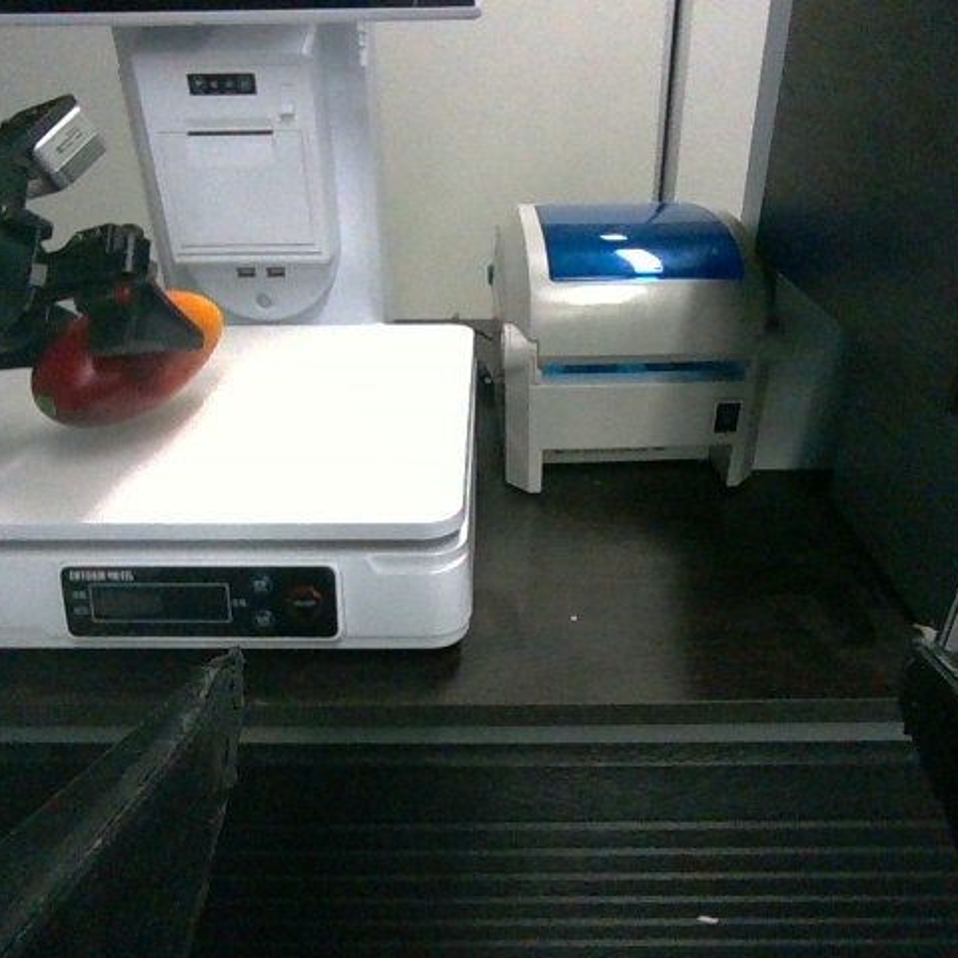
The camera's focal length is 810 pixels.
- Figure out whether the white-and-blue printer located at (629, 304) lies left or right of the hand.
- Right, that's it.
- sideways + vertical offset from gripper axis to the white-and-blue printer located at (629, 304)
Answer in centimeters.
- Aligning the claw with the white-and-blue printer located at (629, 304) in the tool frame takes 7.3 centimetres to the right and 7.8 centimetres down.
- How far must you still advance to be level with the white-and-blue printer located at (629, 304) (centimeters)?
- The white-and-blue printer located at (629, 304) is 42.2 centimetres ahead.
